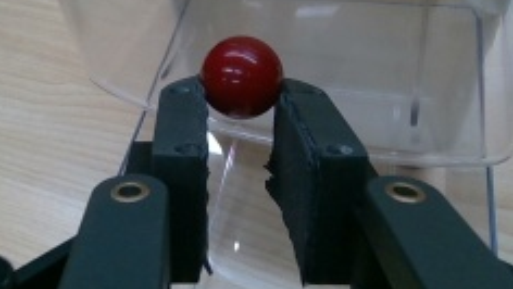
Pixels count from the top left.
object width the ball ... 0.019 metres
the ball camera range ... 0.103 metres
